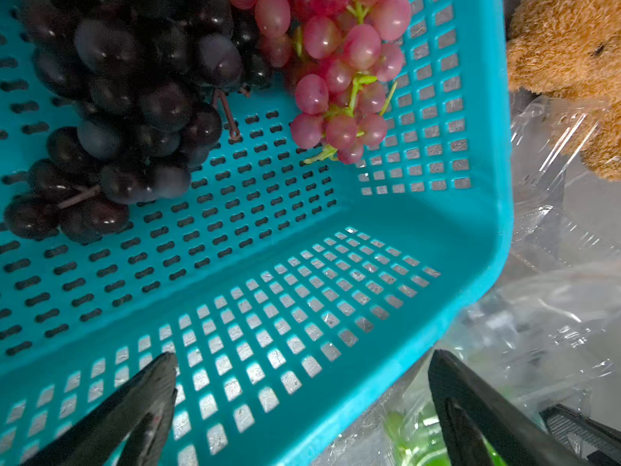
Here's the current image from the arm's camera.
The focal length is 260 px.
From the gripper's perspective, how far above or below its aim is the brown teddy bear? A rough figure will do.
It's 12 centimetres up.
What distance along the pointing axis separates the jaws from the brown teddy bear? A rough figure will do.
Roughly 25 centimetres ahead of the tips.
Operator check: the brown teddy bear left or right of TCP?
Looks like right.
